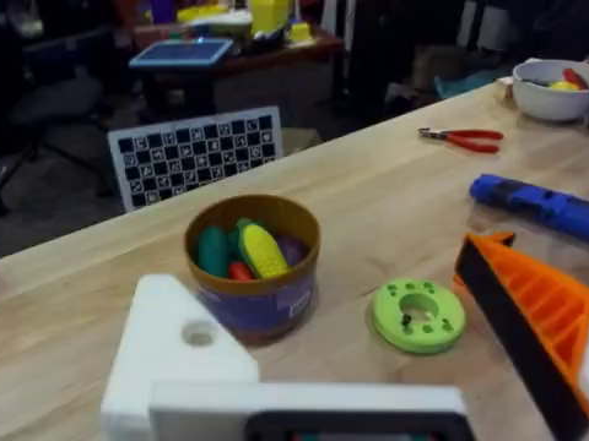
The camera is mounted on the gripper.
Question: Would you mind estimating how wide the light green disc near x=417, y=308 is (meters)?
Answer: About 0.089 meters.

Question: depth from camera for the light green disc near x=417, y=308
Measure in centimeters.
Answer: Somewhere near 47.5 centimeters.

